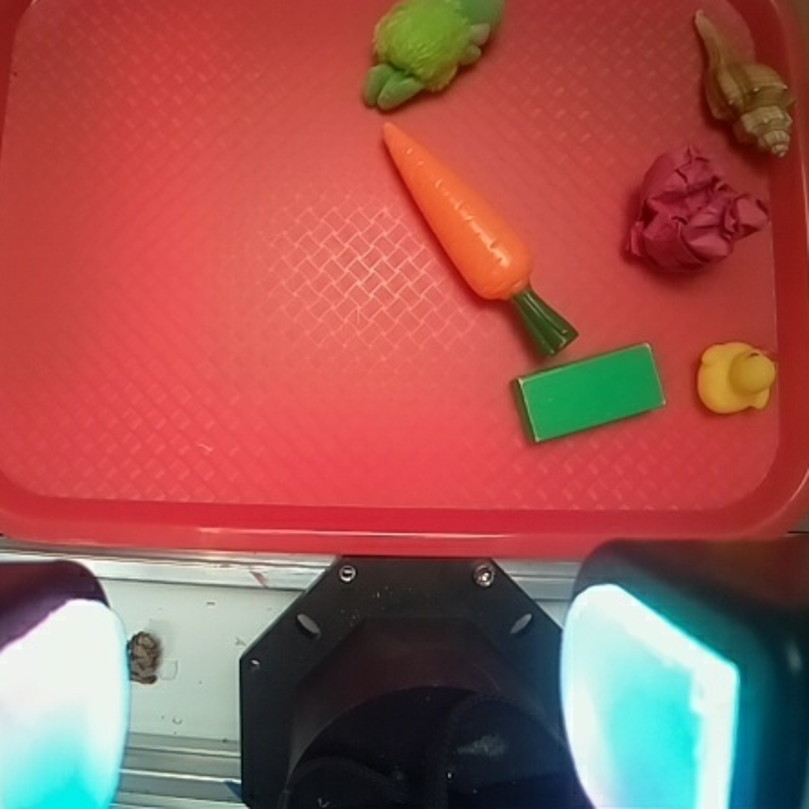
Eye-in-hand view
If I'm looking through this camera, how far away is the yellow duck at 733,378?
25.4 centimeters.
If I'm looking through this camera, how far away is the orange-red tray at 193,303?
28.1 centimeters.
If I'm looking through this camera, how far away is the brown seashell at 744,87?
25.4 centimeters.
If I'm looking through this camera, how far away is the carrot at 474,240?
25.5 centimeters.
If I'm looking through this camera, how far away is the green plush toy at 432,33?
25.8 centimeters.
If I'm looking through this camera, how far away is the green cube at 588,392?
25.8 centimeters.
